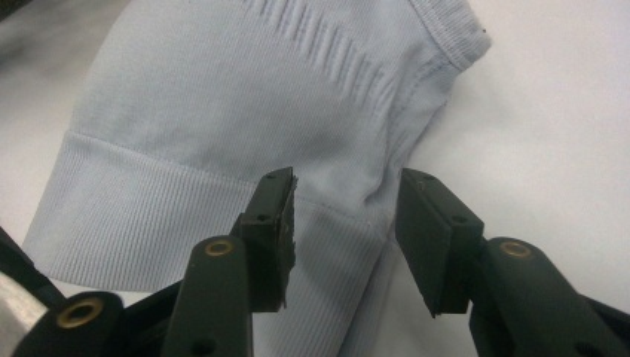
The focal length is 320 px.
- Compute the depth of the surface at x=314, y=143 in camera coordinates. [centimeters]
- 12 centimeters.
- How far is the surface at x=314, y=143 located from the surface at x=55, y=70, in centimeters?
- 21 centimeters.
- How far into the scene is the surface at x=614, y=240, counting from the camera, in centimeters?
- 13 centimeters.
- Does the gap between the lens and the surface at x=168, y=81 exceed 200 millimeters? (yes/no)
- No.
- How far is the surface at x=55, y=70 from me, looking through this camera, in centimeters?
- 22 centimeters.
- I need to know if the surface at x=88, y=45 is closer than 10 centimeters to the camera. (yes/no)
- No.
